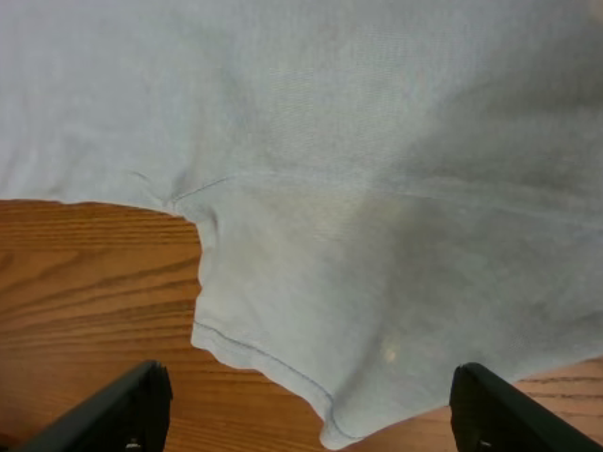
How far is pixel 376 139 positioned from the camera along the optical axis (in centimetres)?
16.5

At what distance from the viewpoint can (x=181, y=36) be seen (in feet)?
0.599

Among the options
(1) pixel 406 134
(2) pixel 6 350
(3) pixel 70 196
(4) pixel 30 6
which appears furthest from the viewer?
(2) pixel 6 350

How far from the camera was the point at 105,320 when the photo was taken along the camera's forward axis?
0.919 ft

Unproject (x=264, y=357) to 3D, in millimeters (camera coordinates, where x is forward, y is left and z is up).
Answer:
(228, 19, -68)

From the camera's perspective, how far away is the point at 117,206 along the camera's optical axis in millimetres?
237

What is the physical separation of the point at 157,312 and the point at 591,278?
0.214 m

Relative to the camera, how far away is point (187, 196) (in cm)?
21.2

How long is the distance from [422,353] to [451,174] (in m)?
0.080

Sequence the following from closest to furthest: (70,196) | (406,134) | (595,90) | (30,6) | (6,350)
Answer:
(595,90) < (406,134) < (30,6) < (70,196) < (6,350)

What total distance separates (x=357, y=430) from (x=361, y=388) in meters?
0.019

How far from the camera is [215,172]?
201mm

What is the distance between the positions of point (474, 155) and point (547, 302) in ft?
0.201

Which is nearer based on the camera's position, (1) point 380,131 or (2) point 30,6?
(1) point 380,131

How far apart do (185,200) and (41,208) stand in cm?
11.3

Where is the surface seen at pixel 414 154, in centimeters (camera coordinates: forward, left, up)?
(16.1, -4.2, 2.6)

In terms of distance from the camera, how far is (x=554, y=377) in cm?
17.2

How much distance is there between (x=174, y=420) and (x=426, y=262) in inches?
8.21

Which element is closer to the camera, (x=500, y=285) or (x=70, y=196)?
(x=500, y=285)

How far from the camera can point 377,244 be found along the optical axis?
18.0cm

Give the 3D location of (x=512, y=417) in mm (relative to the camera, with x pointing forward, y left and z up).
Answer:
(68, -33, -30)

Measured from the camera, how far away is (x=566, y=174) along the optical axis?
14.3 centimetres

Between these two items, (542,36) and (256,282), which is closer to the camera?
(542,36)
